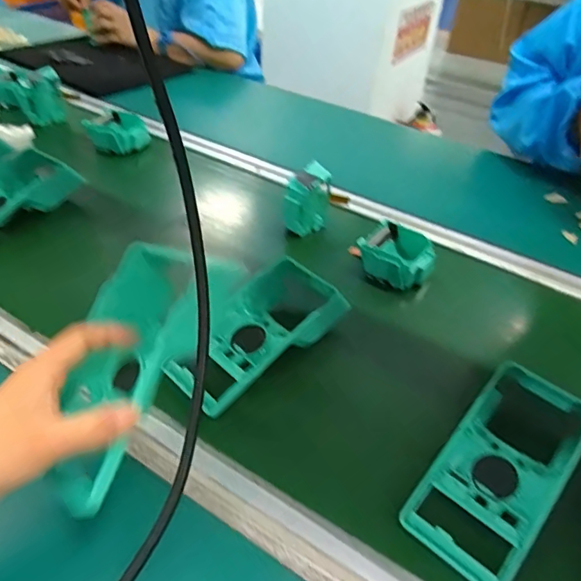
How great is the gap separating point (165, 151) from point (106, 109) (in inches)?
6.97

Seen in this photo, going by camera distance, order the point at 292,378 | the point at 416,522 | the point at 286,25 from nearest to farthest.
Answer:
the point at 416,522, the point at 292,378, the point at 286,25

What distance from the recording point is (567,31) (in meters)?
0.779

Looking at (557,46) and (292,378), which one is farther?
(557,46)

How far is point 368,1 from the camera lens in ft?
5.519

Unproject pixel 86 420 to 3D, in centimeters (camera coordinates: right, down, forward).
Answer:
(-11.9, 7.6, 29.4)

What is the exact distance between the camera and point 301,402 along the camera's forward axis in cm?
46.2

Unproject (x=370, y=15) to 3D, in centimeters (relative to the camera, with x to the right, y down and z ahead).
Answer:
(27.1, -93.6, 171.5)

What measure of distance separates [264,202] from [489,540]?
23.04 inches

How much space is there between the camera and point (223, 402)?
438 millimetres

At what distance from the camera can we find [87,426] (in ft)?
0.958

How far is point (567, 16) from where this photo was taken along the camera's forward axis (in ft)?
2.566

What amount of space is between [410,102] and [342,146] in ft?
2.840

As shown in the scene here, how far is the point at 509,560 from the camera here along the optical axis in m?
0.352

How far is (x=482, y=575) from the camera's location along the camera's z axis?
34.9 centimetres

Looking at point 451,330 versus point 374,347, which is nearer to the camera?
point 374,347

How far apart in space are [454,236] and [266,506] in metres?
0.446

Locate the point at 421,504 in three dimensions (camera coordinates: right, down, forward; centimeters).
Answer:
(10.0, 16.4, 38.6)

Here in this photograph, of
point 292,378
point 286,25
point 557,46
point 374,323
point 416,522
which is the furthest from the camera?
point 286,25

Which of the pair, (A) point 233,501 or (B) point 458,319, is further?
(B) point 458,319

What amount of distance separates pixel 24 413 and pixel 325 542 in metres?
0.224

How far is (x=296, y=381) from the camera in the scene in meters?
0.476

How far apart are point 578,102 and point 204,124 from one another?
68.9 cm
